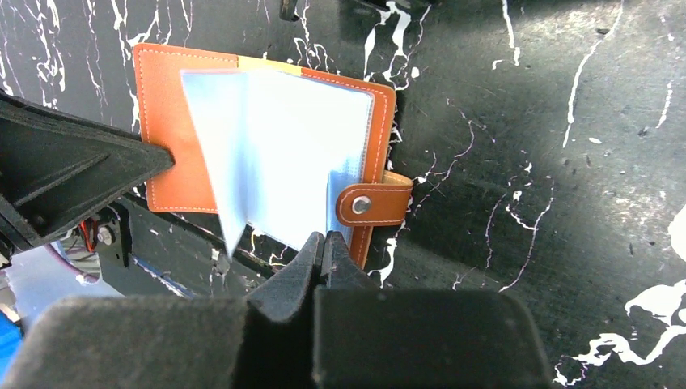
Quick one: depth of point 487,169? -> Around 16.1 centimeters
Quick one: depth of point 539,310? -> Around 16.8 centimeters
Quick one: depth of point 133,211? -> Around 32.9 centimeters
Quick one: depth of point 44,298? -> Around 50.9 centimeters
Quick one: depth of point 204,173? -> Around 22.6 centimeters
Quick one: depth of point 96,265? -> Around 39.2 centimeters
